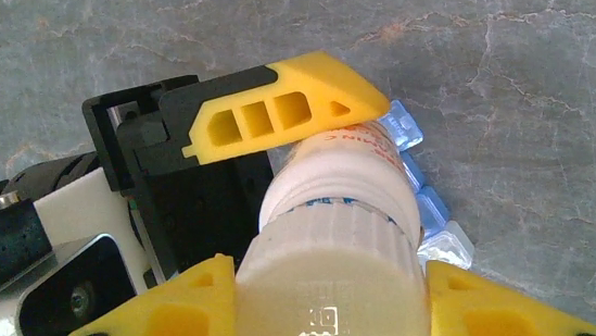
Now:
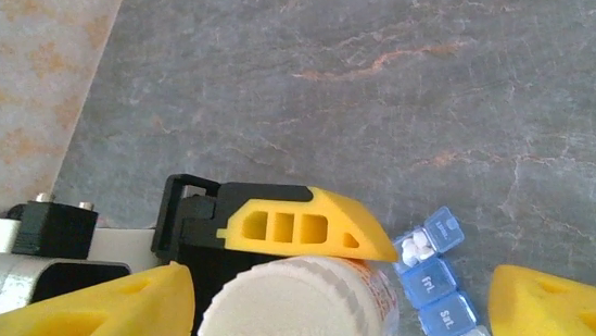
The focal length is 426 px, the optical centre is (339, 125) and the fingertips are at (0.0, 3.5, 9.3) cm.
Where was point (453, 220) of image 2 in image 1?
[408, 117]
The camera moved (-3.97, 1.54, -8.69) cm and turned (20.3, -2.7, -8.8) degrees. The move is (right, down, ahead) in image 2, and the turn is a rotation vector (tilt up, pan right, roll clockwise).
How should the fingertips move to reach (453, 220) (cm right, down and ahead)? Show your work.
Same point in image 1: (408, 117)
Lens distortion: small
With the camera's turn undone = (408, 117) rotated by (-20.3, 2.7, 8.8) degrees = (422, 287)
Shift in y = 287 − 220 = 67 px
Pixels from centre = 287 − 125 = 162 px
Depth = (focal length × move down − pixels from centre × move ahead) / shift = (426 × 1.54 − 162 × (-8.69)) / 67 = (656.04 − (-1407.78)) / 67 = 2063.82 / 67 = 30.8 cm
Right of the camera = (x − centre x) × depth / focal length = (453 − 339) × 30.8 / 426 = 8.2 cm
Down from the camera = (y − centre y) × depth / focal length = (220 − 125) × 30.8 / 426 = 6.9 cm
From the fingertips = (right, down, depth) − fingertips = (8.2, 6.9, 30.8) − (0.0, 3.5, 9.3) = (8.2, 3.4, 21.5) cm
Would the fingertips close on that exact spot? no
